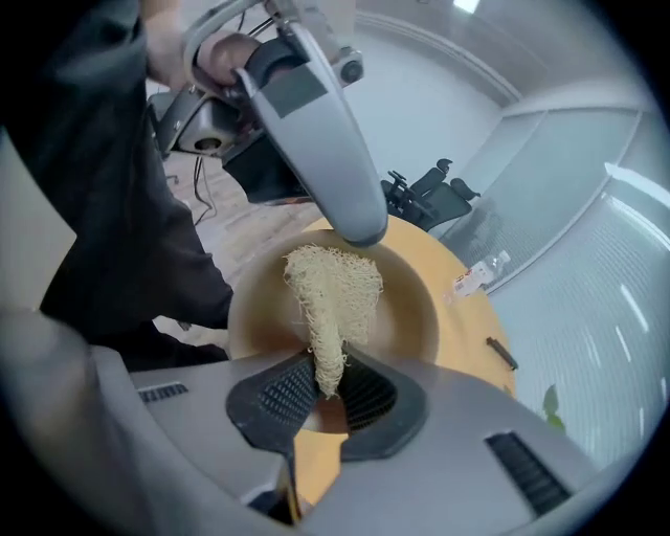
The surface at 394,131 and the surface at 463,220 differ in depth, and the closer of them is the surface at 463,220.
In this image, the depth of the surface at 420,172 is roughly 2.49 m.
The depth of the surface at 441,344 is 0.32 m.
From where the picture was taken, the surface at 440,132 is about 1.93 m away.
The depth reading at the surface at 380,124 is 2.27 m.
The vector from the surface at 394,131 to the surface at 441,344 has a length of 3.35 m.
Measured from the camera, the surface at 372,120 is 2.29 m away.
